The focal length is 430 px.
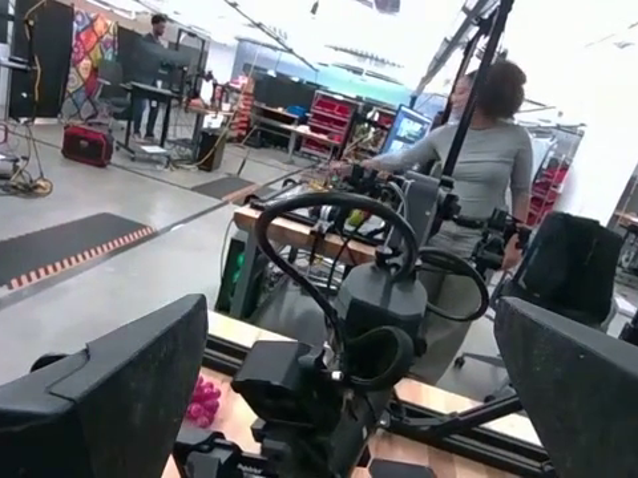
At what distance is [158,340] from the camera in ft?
0.263

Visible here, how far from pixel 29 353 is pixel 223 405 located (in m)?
1.687

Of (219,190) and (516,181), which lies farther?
(219,190)

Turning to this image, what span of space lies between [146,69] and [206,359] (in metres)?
5.299

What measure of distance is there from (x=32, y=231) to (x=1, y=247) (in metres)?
0.347

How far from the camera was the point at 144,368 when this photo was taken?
74mm

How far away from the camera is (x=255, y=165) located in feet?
18.988

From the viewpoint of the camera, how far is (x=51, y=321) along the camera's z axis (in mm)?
2140

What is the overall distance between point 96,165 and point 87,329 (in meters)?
3.422

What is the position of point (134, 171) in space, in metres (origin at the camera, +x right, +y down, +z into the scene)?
(-2.213, -0.806, 5.169)

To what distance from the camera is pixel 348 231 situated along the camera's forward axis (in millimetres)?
1828

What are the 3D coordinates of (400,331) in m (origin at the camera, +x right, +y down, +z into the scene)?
(0.053, 0.060, 0.279)

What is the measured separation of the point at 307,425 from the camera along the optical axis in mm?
275

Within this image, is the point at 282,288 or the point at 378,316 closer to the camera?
the point at 378,316

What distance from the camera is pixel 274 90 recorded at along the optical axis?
17.958 ft

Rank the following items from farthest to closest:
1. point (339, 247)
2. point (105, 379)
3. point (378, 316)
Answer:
1. point (339, 247)
2. point (378, 316)
3. point (105, 379)

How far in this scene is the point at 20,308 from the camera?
217.9 cm

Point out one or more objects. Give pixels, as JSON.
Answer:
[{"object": "person", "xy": [477, 146]}]
